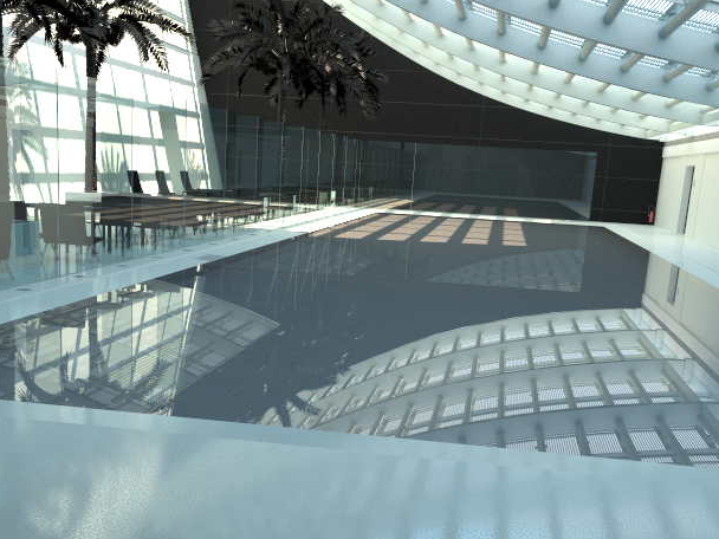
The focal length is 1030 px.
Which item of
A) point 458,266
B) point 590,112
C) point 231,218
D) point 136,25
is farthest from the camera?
point 590,112

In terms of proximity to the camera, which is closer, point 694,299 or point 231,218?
point 694,299

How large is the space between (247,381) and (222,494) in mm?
3092

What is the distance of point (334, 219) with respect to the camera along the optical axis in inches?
1333

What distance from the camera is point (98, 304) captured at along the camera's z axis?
1204 centimetres

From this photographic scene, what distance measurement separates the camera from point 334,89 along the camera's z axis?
3956cm

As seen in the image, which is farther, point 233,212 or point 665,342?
point 233,212

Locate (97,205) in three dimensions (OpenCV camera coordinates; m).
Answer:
(-3.83, -0.92, 15.36)

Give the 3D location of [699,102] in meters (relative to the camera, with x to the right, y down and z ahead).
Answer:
(7.58, -3.63, 24.49)

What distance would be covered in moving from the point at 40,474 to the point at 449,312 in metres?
8.36

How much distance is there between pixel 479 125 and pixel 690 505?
128 feet

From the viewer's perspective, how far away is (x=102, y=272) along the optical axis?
14.9 m

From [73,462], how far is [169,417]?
1.34 m

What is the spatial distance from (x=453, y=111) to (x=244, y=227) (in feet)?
69.6

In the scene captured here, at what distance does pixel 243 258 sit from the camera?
61.8 feet

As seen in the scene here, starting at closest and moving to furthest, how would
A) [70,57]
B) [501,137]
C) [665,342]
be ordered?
[665,342] → [70,57] → [501,137]

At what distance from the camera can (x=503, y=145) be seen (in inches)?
1718

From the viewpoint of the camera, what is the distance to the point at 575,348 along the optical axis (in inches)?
432

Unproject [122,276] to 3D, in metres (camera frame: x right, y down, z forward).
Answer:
(-3.38, 0.09, 14.83)

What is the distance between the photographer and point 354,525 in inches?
191

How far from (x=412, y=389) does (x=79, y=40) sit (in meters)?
20.7

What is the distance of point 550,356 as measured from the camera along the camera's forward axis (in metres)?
10.3

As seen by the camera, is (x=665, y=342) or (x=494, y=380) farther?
(x=665, y=342)
